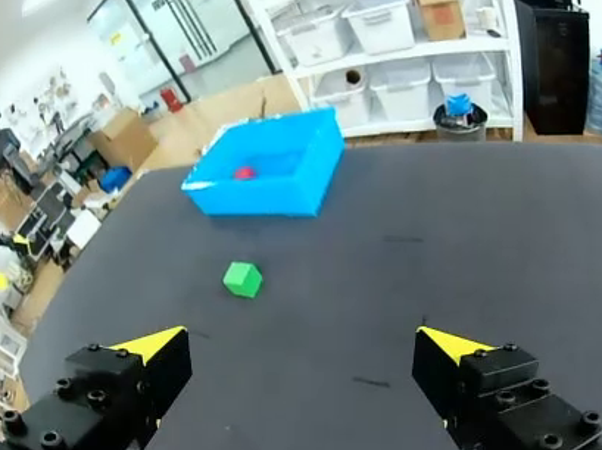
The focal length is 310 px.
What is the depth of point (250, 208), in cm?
45.3
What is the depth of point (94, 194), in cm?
299.0
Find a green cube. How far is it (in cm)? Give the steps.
Location: (242, 278)
Edges: (227, 271), (260, 287)
Size in the image = sqrt((260 - 227)**2 + (287 - 271)**2) = 37 px
Real size ~ 4.4 cm
Depth = focal length * real size / size in the image = 310 * 4.4 / 37 = 36.9 cm
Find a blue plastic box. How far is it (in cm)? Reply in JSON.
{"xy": [292, 152], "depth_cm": 54.1}
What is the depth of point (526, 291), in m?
0.24
